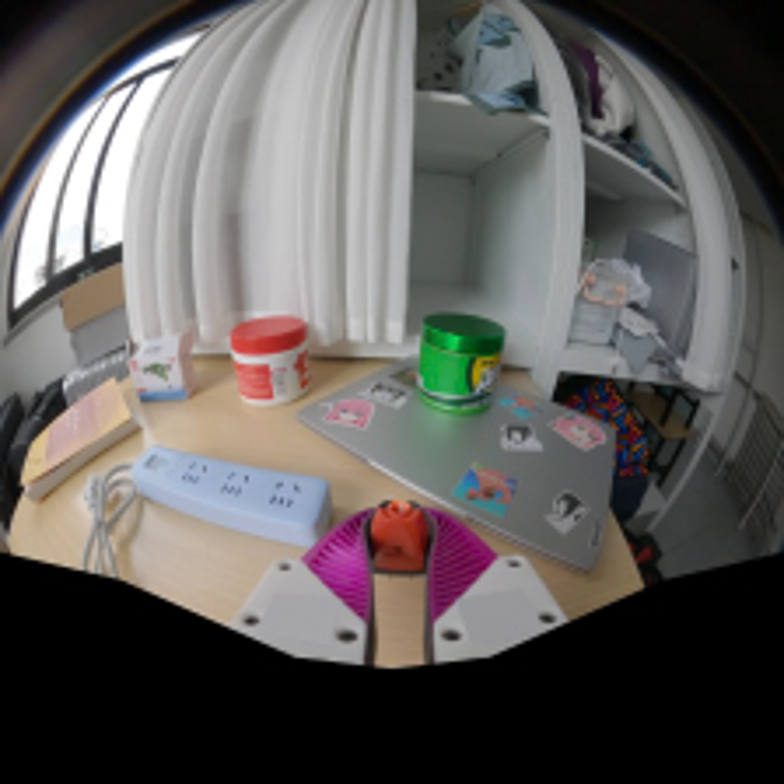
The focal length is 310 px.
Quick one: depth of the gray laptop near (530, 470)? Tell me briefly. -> 9.6 inches.
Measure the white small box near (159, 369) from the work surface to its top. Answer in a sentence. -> It stands 3.1 inches high.
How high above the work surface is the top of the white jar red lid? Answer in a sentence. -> It reaches 3.5 inches.
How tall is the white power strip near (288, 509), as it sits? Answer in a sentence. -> It stands 1.3 inches high.
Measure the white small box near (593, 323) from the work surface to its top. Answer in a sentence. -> It's 4.7 inches tall.
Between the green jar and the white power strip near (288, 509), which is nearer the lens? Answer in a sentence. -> The closer one is the white power strip.
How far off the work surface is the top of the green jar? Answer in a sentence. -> It reaches 4.1 inches.
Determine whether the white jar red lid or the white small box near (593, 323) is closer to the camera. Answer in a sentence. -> That's the white jar red lid.
